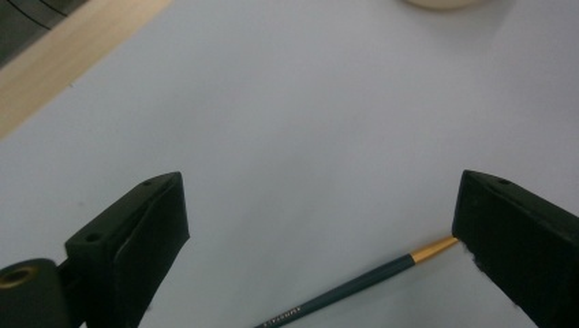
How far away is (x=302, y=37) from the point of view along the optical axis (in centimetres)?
24.0

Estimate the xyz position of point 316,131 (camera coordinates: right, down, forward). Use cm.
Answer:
(2.0, -2.3, 21.0)

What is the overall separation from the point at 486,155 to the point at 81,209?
27.7cm

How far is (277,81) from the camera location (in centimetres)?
22.6

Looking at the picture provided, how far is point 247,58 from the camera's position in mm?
236

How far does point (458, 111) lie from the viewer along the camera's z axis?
210 mm

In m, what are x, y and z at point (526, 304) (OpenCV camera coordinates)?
(0.057, 0.034, 0.070)

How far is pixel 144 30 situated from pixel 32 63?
0.385 ft

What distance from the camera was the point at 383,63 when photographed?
22.7 cm

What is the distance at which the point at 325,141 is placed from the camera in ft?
0.681

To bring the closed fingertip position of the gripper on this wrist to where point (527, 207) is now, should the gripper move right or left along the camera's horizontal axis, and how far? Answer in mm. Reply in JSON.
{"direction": "right", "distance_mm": 47}

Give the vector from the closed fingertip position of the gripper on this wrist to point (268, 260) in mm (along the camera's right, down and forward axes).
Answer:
(-23, 53, 70)

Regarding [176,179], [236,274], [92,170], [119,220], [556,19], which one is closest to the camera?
[119,220]

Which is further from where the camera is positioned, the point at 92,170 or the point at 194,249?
the point at 92,170

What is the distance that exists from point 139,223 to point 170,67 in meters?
0.200

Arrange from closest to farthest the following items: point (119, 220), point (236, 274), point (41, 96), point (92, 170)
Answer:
point (119, 220)
point (236, 274)
point (92, 170)
point (41, 96)

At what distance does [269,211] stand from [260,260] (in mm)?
31

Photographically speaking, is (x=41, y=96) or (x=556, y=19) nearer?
(x=556, y=19)

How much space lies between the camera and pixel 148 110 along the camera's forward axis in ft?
0.735

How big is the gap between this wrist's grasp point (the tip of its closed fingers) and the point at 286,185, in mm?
87

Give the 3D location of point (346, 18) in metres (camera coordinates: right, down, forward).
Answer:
(0.048, -0.120, 0.244)

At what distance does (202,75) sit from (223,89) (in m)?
0.022

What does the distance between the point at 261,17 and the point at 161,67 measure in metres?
0.093

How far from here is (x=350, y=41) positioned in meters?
0.236

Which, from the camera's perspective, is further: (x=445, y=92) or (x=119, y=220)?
(x=445, y=92)

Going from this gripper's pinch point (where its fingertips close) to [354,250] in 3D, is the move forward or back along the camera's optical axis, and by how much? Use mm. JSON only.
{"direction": "forward", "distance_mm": 69}

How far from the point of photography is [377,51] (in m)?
0.231
